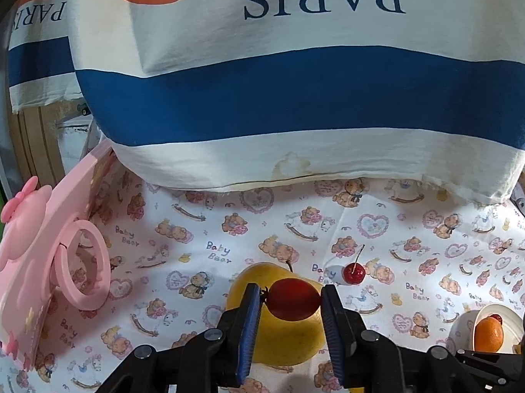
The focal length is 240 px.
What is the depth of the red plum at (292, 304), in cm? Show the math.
Actual size ≈ 2.3 cm
Opposite edges: (288, 321), (299, 278)
Apparent size = sqrt((299 - 288)^2 + (321 - 278)^2) = 44 px
Depth = focal length * actual size / apparent size = 240 * 2.3 / 44 = 12.5 cm
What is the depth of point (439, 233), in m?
0.245
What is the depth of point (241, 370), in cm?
6.8
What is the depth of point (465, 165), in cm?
13.0
